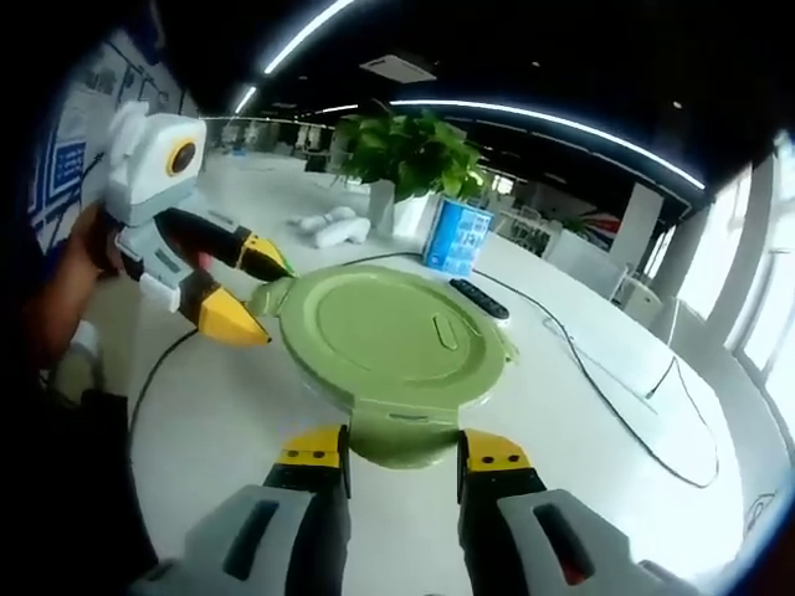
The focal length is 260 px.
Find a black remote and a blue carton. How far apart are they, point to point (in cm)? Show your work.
Black remote: pixel (473, 292), depth ≈ 42.5 cm
Blue carton: pixel (460, 232), depth ≈ 46.4 cm
Gap across the image ≈ 11.3 cm
Depth gap = 46.4 - 42.5 = 3.9 cm
Total distance = sqrt(gap across the image^2 + depth gap^2) = sqrt(11.3^2 + 3.9^2) = 12.0 cm
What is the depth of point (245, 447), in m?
0.136
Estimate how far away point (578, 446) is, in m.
0.208
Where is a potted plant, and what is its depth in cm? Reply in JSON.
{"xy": [410, 158], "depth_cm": 48.7}
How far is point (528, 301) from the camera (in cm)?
51.6
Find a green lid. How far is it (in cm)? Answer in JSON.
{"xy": [401, 348], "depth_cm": 16.4}
